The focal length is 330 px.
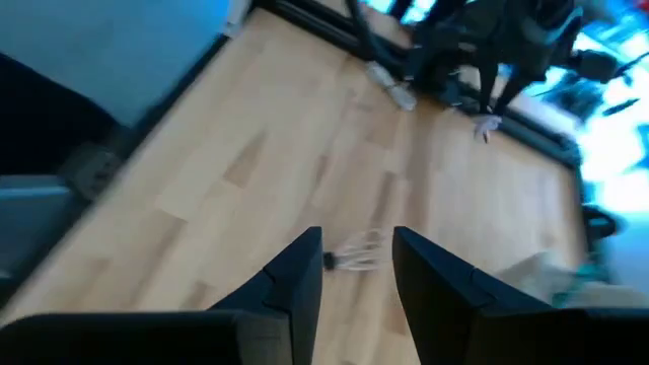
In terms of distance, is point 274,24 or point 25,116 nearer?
point 25,116

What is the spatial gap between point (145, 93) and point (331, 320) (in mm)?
391

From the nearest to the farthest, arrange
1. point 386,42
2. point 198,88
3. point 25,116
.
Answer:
point 25,116
point 198,88
point 386,42

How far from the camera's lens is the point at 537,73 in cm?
34.4

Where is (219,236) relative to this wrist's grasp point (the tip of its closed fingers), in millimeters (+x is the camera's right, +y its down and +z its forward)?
(-145, 47, 286)

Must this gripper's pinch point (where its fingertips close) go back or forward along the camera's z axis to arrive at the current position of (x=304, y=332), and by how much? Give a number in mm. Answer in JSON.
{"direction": "back", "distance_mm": 36}

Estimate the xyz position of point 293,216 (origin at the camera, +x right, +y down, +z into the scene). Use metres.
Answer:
(-0.050, 0.046, 0.439)

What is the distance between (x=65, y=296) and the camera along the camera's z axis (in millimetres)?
318

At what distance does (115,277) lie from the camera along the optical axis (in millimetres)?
339

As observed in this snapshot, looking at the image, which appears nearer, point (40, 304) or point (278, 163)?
point (40, 304)

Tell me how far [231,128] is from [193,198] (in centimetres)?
12.0

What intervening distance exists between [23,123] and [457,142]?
0.644 metres

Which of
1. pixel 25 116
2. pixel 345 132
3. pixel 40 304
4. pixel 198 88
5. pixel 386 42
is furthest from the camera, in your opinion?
pixel 386 42

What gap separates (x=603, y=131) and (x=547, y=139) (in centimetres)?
257.5

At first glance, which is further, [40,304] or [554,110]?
[554,110]

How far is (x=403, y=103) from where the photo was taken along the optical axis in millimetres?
609

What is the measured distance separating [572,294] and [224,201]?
1.695ft

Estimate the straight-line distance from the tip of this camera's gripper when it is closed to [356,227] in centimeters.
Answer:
35.9

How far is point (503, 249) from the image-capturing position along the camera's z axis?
0.536m

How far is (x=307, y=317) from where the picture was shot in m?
0.075

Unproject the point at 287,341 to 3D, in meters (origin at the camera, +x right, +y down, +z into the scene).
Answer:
(-0.008, 0.028, 0.057)

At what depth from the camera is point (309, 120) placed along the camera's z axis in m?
0.526

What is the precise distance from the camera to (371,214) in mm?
483

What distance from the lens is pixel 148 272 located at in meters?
0.352

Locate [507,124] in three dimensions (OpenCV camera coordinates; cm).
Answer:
(36.7, -12.1, 67.9)

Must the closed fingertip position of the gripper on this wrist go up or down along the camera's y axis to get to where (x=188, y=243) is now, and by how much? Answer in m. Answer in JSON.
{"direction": "down", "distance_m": 0.053}

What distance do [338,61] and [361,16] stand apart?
0.281 feet
